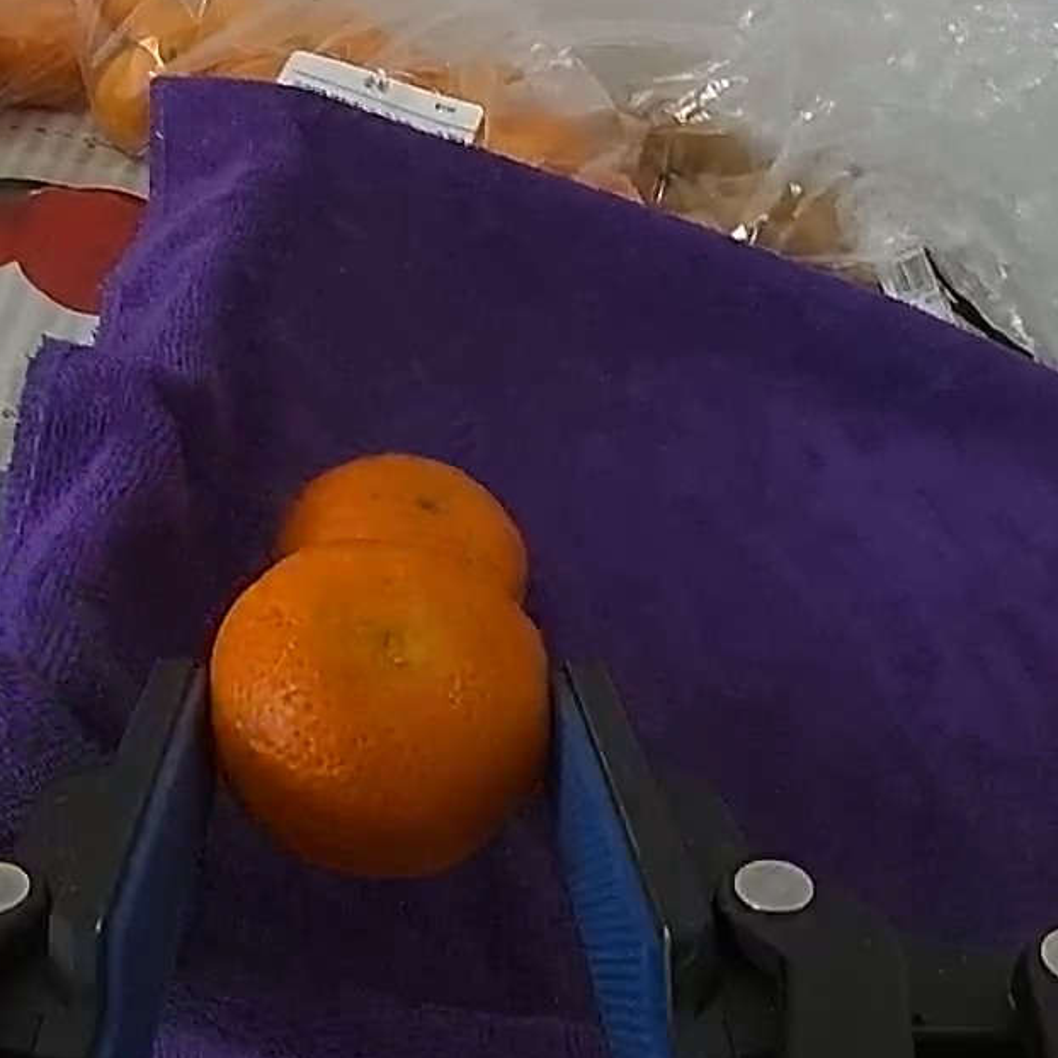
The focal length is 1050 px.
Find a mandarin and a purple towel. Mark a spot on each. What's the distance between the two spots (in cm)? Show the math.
Mandarin: pixel (380, 706), depth ~ 10.5 cm
Purple towel: pixel (737, 434), depth ~ 25.3 cm
Offset across the image ~ 9.4 cm
Depth offset = 25.3 - 10.5 = 14.8 cm
Straight-line distance = sqrt(offset across the image**2 + depth offset**2) = sqrt(9.4**2 + 14.8**2) = 17.5 cm
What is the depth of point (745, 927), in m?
0.071
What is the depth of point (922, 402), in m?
0.268
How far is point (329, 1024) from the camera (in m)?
0.098
